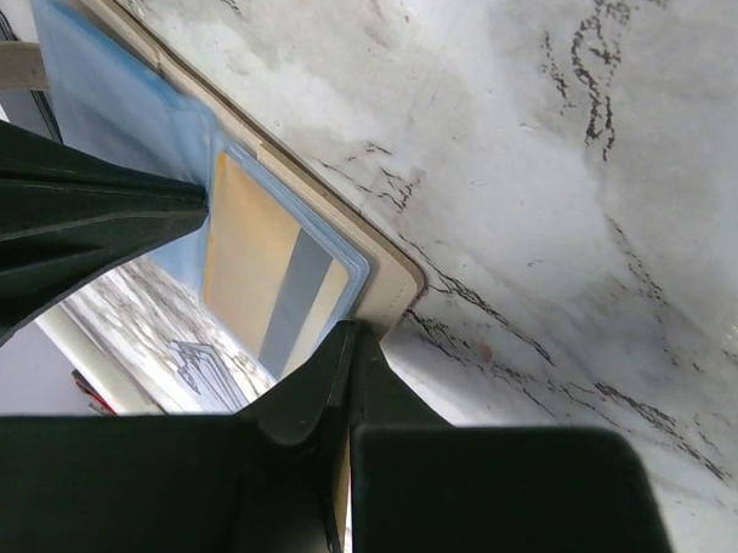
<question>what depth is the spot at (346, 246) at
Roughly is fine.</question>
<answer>About 131 mm</answer>
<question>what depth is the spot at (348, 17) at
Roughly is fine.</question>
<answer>About 97 mm</answer>
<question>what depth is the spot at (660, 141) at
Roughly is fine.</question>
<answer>About 73 mm</answer>
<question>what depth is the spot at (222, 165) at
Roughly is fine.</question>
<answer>About 145 mm</answer>
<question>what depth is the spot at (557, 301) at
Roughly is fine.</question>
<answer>About 101 mm</answer>
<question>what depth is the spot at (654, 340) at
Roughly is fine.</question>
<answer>About 91 mm</answer>
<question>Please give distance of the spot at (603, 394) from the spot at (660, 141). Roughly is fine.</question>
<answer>About 59 mm</answer>
